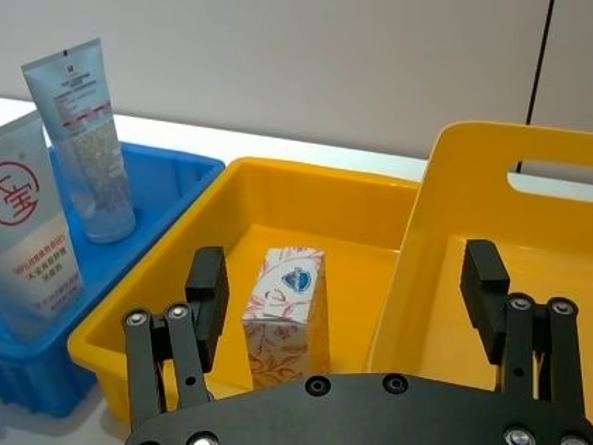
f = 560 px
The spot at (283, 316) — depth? 25.7 centimeters.
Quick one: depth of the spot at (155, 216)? 48.1 centimeters.
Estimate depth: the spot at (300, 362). 26.7 centimeters.
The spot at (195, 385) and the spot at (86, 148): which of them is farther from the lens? The spot at (86, 148).
